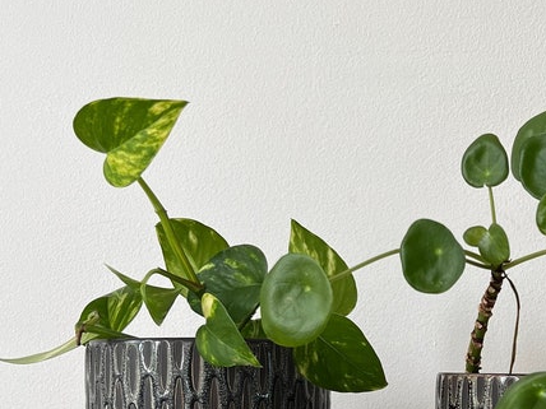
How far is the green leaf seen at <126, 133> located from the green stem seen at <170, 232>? 0.066 m.
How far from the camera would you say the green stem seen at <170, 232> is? 0.755 m.
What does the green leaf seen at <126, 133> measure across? 0.043 m.
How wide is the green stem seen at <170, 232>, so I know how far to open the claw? 0.005 m.
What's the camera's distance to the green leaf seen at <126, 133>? 0.713 m.
